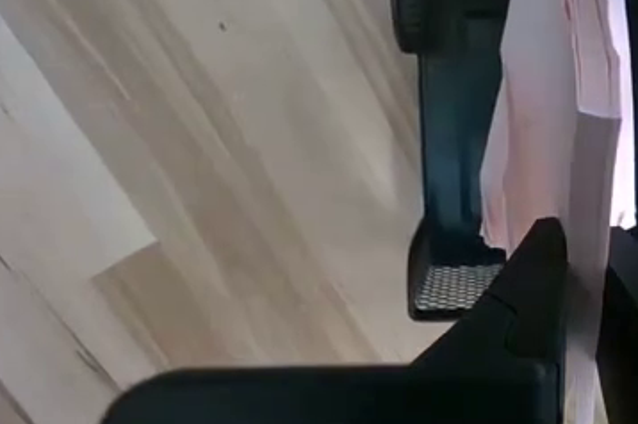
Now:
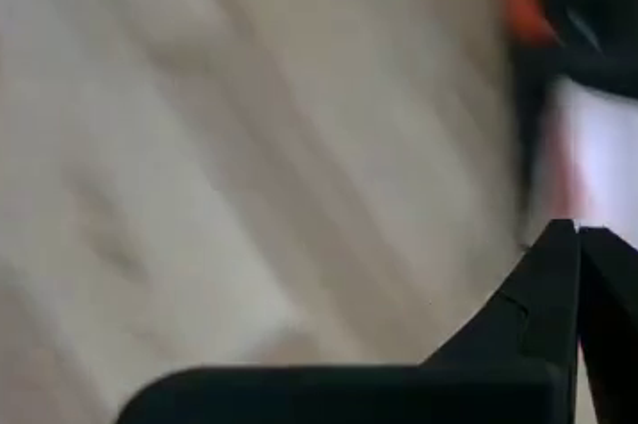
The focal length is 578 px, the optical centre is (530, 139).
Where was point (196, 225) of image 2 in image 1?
[22, 121]
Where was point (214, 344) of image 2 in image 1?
[62, 259]
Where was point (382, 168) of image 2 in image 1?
[253, 72]
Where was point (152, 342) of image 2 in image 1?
out of view
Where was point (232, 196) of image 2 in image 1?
[63, 90]
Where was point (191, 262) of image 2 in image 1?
[22, 165]
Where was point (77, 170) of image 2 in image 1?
out of view
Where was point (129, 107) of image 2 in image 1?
out of view
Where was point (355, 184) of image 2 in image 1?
[219, 90]
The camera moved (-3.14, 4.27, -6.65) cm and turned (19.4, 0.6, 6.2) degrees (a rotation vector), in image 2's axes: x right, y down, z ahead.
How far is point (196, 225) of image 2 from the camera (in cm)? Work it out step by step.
Same point in image 1: (22, 121)
Lens distortion: too large to triangulate
Depth by eye ≈ 25.7 cm
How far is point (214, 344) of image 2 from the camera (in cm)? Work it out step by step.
Same point in image 1: (62, 259)
Lens distortion: too large to triangulate
Depth by eye ≈ 24.9 cm
